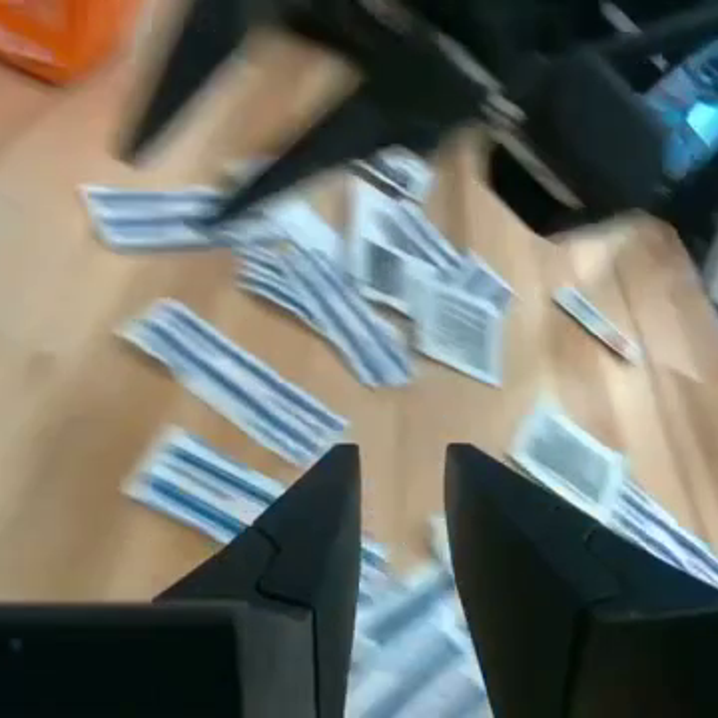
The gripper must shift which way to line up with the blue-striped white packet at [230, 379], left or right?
left
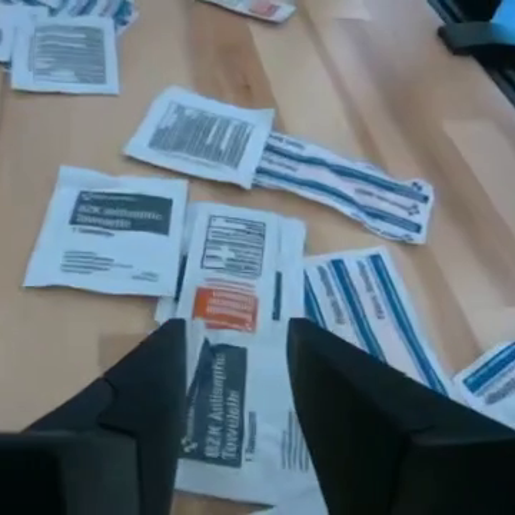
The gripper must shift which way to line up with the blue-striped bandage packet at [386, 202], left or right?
right
